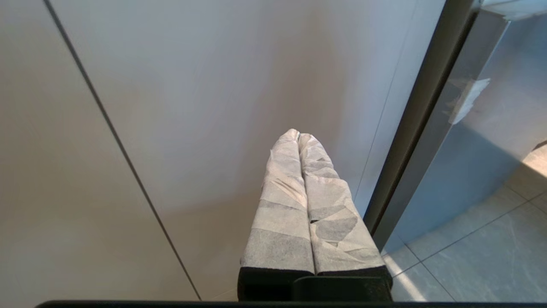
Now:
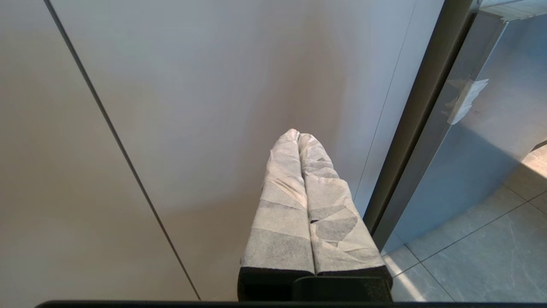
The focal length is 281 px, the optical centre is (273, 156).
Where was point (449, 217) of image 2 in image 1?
[450, 216]
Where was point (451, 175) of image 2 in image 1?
[452, 174]
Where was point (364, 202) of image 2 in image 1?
[364, 203]
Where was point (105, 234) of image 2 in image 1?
[106, 235]
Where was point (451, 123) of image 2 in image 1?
[452, 123]
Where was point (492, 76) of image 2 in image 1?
[495, 75]
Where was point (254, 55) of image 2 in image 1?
[254, 55]
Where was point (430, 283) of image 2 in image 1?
[430, 283]
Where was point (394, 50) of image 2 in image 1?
[395, 49]
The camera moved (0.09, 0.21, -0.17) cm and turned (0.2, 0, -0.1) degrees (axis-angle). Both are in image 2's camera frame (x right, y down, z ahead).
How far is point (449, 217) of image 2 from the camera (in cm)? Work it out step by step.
In image 1: (450, 216)
Lens distortion: small
With the camera's turn undone = (450, 216) rotated by (-0.2, 0, 0.1) degrees = (450, 217)
Parallax in x = 450 - 449 = 1 px, too small to triangulate
Depth by eye ~ 102.9 cm
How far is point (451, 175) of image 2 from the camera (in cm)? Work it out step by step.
In image 1: (452, 174)
Lens distortion: small
With the camera's turn undone = (452, 174) rotated by (-0.2, 0, 0.1) degrees = (452, 175)
Parallax in x = 452 - 451 = 1 px, too small to triangulate
Depth by eye ~ 72.5 cm
